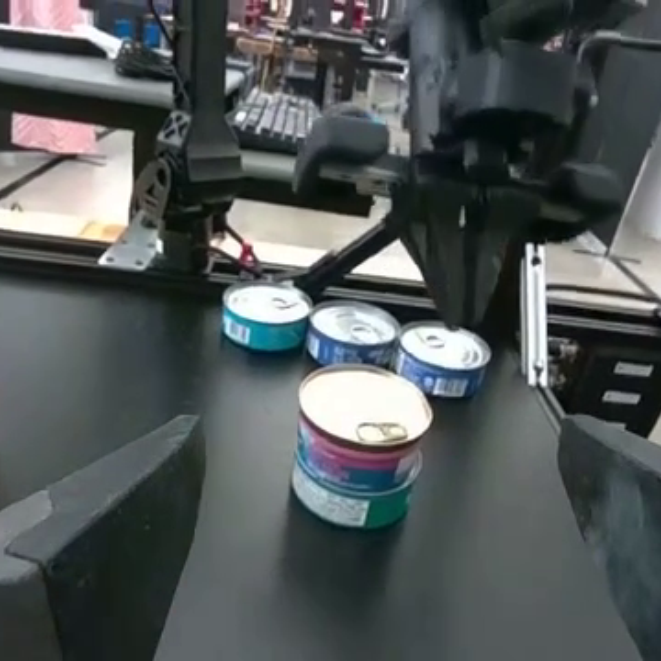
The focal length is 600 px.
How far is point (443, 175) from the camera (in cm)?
31.6
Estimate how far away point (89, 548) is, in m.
0.07
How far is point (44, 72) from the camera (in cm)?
86.5
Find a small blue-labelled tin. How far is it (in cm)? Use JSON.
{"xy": [353, 331], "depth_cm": 55.3}
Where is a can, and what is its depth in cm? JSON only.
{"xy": [443, 355], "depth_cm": 53.5}
